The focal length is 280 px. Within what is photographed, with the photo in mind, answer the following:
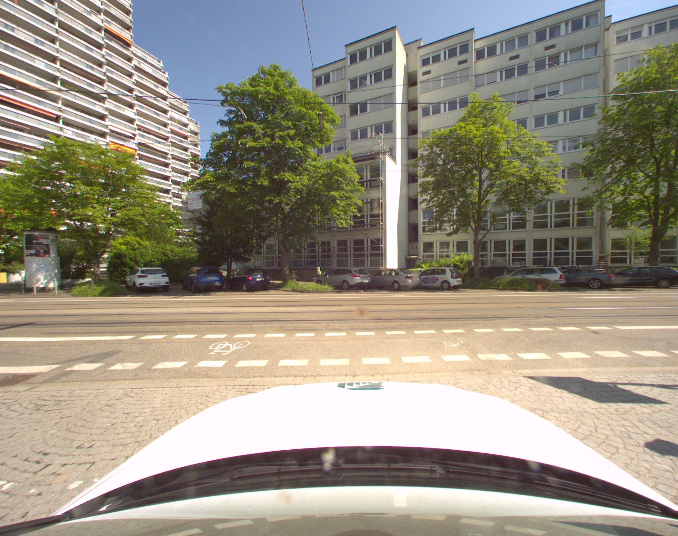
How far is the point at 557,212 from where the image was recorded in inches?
1186

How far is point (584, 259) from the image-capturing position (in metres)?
25.6

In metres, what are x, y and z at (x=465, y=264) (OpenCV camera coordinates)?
(11.28, -0.32, 24.37)

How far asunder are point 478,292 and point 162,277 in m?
19.5

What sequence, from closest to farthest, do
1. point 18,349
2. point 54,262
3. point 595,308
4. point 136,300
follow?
1. point 18,349
2. point 595,308
3. point 136,300
4. point 54,262

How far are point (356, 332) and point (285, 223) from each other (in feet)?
48.4

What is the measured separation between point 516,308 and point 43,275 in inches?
1085

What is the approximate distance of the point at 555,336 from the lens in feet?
18.9

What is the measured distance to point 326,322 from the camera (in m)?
7.81

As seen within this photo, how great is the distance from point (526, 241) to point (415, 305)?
26.2 m

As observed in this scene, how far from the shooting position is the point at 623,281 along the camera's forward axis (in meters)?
17.8

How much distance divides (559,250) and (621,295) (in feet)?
53.2

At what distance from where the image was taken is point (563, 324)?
6868mm

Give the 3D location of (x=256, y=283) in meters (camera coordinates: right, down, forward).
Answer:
(-5.11, 0.96, 18.04)

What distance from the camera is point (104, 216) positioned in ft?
65.1

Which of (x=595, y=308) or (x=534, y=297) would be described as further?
(x=534, y=297)

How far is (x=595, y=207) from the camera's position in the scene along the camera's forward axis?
2519cm

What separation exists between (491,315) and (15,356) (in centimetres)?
1100

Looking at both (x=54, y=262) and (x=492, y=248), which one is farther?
(x=492, y=248)

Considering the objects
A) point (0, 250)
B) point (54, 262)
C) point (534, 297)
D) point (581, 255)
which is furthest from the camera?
point (0, 250)

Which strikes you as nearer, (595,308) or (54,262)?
(595,308)

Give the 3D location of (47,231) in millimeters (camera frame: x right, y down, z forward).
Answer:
(-19142, -2354, 19953)

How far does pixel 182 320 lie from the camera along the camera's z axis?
852 cm
